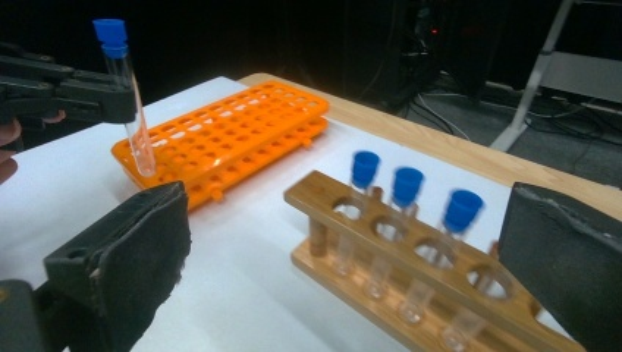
more distant: the point at (141, 134) or the point at (241, 93): point at (241, 93)
less depth (the point at (411, 50) vs the point at (423, 213)): point at (423, 213)
the point at (141, 134) distance from the point at (411, 50) (inches): 69.8
relative depth the point at (118, 126) wrt the point at (79, 264) (inches): 17.1
depth at the point at (336, 333) (inches): 9.1
line length the point at (423, 213) to the point at (241, 93) (inches): 11.5
